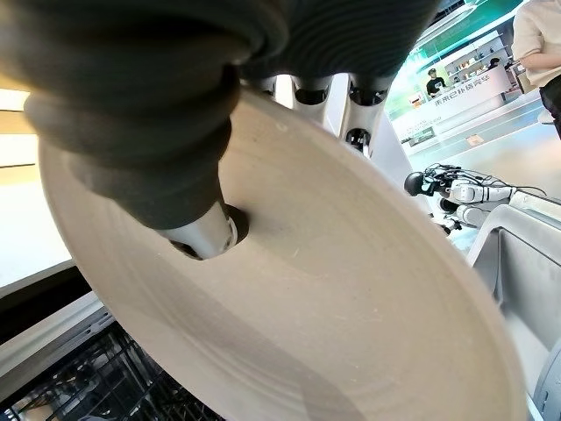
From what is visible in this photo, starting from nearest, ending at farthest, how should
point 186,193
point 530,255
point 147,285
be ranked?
point 186,193 < point 147,285 < point 530,255

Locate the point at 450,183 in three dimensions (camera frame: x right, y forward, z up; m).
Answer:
(0.736, 1.120, 0.161)

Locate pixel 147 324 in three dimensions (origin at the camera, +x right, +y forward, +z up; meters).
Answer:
(-0.080, 0.187, -0.068)

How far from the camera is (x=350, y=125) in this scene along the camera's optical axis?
137 mm

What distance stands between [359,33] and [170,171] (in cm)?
5.7

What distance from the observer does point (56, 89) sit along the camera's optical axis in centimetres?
4.4

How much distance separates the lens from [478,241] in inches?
16.97

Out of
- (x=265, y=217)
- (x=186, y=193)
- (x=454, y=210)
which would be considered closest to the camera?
(x=186, y=193)

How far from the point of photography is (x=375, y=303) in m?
0.11

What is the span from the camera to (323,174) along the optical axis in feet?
0.24

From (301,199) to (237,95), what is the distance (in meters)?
0.04

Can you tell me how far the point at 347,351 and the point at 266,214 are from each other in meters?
0.09

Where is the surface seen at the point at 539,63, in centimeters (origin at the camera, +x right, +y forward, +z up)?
(117.6, 117.1, 69.3)

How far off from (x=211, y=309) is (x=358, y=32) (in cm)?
16.2

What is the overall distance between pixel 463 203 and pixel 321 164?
4.034 ft

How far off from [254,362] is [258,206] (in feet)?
0.41

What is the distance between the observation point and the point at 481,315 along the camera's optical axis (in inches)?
2.81

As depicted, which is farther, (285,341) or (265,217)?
(285,341)

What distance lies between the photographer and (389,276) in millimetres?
93

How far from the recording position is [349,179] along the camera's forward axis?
0.226ft

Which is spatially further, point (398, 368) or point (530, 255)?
point (530, 255)

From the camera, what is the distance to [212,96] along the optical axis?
0.06 m

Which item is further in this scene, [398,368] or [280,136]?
[398,368]
